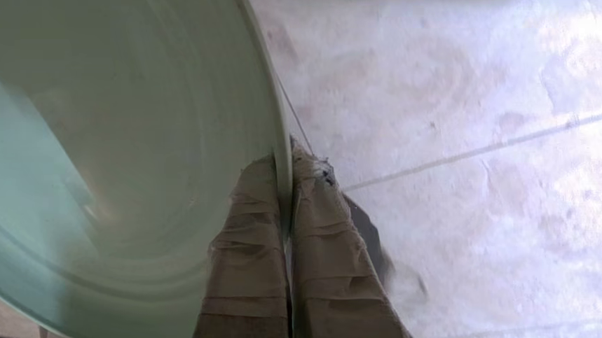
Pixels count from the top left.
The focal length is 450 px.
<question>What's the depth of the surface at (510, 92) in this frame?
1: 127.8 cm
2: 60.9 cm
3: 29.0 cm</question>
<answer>2: 60.9 cm</answer>
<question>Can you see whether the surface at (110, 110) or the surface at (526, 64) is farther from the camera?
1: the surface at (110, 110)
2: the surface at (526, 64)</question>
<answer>2: the surface at (526, 64)</answer>
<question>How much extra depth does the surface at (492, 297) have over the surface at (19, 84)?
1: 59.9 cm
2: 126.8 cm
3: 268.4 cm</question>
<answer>1: 59.9 cm</answer>
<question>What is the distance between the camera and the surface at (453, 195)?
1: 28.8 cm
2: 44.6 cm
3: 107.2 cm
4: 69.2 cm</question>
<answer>4: 69.2 cm</answer>
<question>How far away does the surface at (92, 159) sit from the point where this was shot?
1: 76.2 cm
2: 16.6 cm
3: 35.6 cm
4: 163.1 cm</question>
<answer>2: 16.6 cm</answer>
